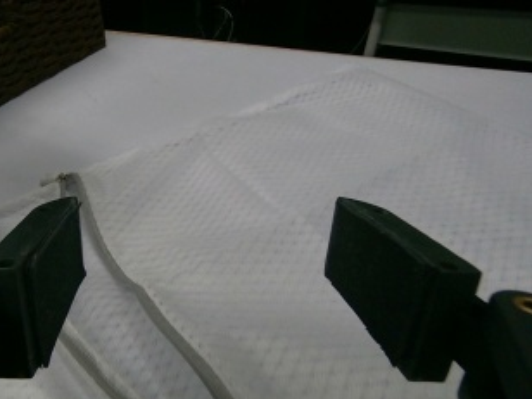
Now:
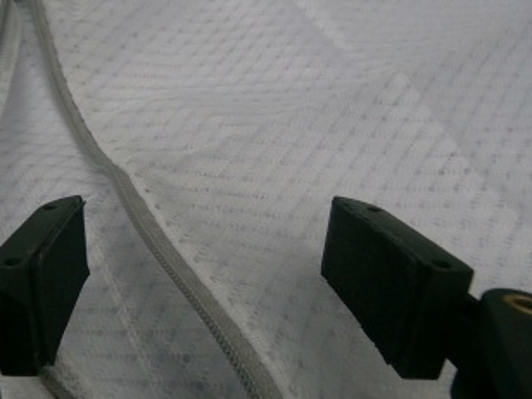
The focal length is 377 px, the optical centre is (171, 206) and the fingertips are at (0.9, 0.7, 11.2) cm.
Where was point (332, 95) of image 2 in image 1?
[261, 232]
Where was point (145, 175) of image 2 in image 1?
[153, 287]
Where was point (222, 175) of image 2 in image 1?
[200, 283]
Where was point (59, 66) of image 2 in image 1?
[98, 229]
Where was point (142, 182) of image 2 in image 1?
[151, 291]
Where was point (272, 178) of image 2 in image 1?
[229, 282]
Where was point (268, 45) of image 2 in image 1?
[224, 204]
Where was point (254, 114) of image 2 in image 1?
[217, 247]
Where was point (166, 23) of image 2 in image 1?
[161, 197]
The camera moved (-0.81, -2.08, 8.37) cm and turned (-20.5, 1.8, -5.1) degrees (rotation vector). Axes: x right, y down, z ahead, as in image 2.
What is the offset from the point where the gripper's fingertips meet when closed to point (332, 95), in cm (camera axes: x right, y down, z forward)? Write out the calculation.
Match in image 1: (261, 232)
Lens distortion: small
With the camera's turn undone = (261, 232) rotated by (20.5, -1.8, 5.1) degrees = (255, 102)
Shift in x = 255 - 332 = -77 px
Pixels from centre = 255 - 171 = 84 px
Depth = (focal length · move right - pixels from centre · move ahead) / shift = (377 · (-0.81) - 84 · 8.37) / (-77) = (-305.37 - 703.08) / (-77) = -1008.45 / (-77) = 13.1 cm
Right of the camera = (x - centre x) · depth / focal length = (332 - 171) · 13.1 / 377 = 5.6 cm
Down from the camera = (y - centre y) · depth / focal length = (95 - 206) · 13.1 / 377 = -3.9 cm
Offset = (right, down, depth) - fingertips = (5.6, -3.9, 13.1) - (0.9, 0.7, 11.2) = (4.7, -4.6, 1.9) cm
Would closing now pinch that exact spot? no
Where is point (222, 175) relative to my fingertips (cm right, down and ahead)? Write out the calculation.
Match in image 1: (200, 283)
Lens distortion: small
With the camera's turn undone = (200, 283) rotated by (20.5, -1.8, 5.1) degrees = (187, 148)
Shift in x = 187 - 222 = -35 px
Pixels from centre = 187 - 171 = 16 px
Depth = (focal length · move right - pixels from centre · move ahead) / shift = (377 · (-0.81) - 16 · 8.37) / (-35) = (-305.37 - 133.92) / (-35) = -439.29 / (-35) = 12.6 cm
Right of the camera = (x - centre x) · depth / focal length = (222 - 171) · 12.6 / 377 = 1.7 cm
Down from the camera = (y - centre y) · depth / focal length = (175 - 206) · 12.6 / 377 = -1.0 cm
Offset = (right, down, depth) - fingertips = (1.7, -1.0, 12.6) - (0.9, 0.7, 11.2) = (0.8, -1.7, 1.4) cm
Would closing now pinch that exact spot? no
